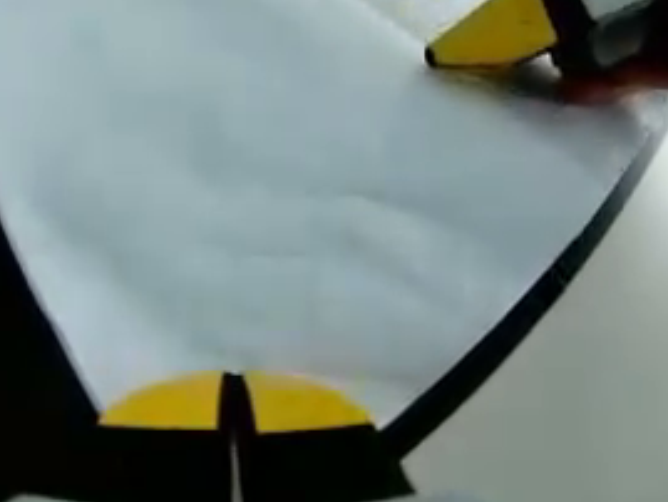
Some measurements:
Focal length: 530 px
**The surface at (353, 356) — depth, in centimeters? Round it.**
14

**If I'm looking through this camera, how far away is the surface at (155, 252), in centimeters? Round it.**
15

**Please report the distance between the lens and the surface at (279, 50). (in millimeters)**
206

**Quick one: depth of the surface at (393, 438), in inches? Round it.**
5

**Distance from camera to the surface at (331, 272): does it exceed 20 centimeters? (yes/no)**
no

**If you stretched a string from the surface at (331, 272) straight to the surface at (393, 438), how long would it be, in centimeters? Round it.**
5

